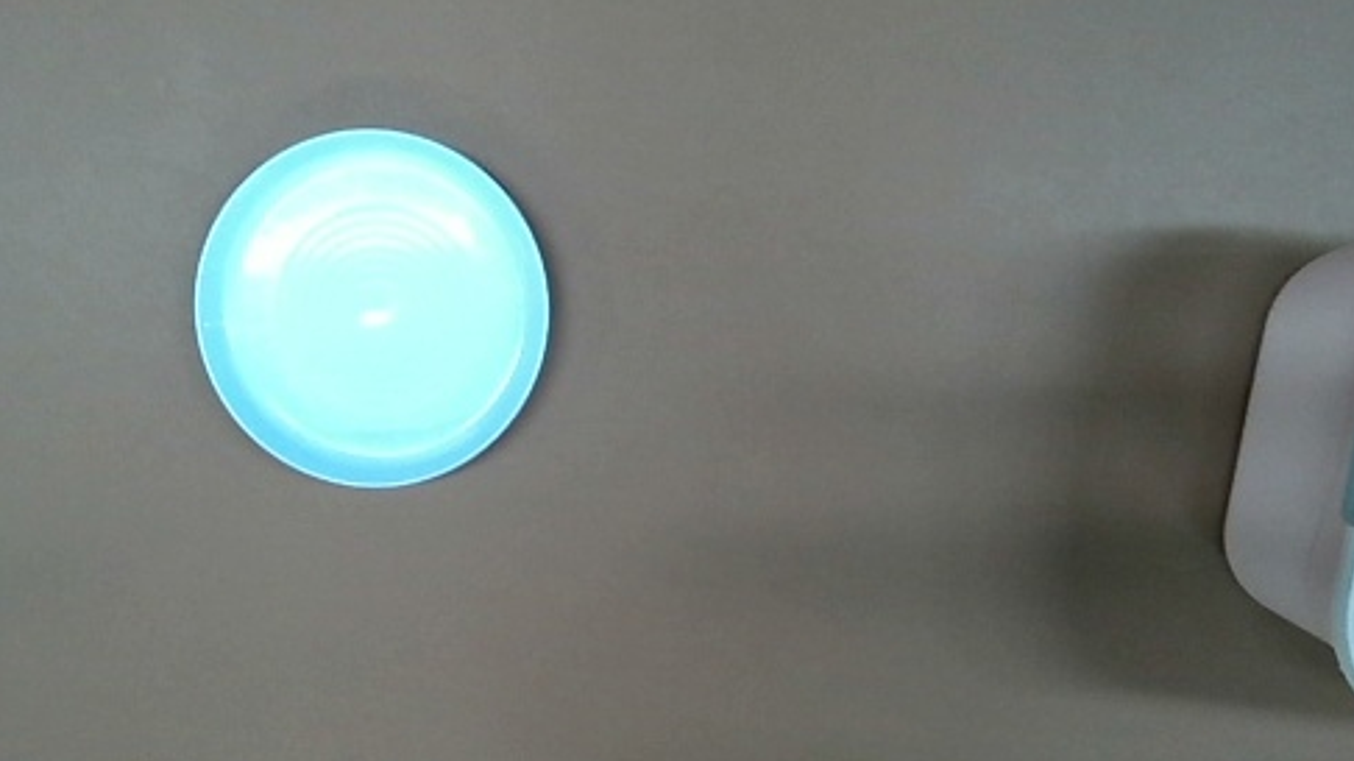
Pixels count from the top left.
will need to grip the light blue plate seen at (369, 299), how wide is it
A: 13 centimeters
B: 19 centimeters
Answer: B
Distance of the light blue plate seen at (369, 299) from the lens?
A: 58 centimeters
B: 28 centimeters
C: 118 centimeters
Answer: A
